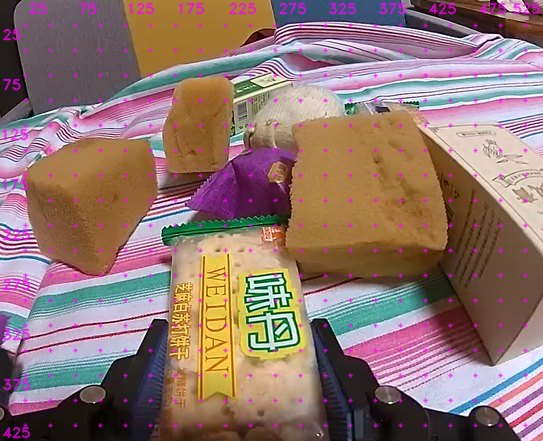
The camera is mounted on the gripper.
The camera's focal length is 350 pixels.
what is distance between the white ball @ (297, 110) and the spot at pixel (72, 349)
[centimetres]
Roughly 17.8 centimetres

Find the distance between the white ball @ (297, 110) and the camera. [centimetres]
Roughly 20.4 centimetres

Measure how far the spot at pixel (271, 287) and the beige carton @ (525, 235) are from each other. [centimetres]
Roughly 8.7 centimetres

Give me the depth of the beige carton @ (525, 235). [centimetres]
Roughly 8.6 centimetres

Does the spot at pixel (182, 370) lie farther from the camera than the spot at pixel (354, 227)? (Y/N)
N

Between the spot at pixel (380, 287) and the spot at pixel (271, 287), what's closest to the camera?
The spot at pixel (271, 287)

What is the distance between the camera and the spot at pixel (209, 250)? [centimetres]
Roughly 13.6 centimetres

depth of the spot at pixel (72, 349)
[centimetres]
Roughly 12.8 centimetres

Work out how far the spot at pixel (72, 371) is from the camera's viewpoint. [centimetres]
Roughly 11.9 centimetres

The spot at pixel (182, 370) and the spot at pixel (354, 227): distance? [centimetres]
Roughly 7.5 centimetres

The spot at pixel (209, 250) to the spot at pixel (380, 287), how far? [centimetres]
Roughly 7.2 centimetres

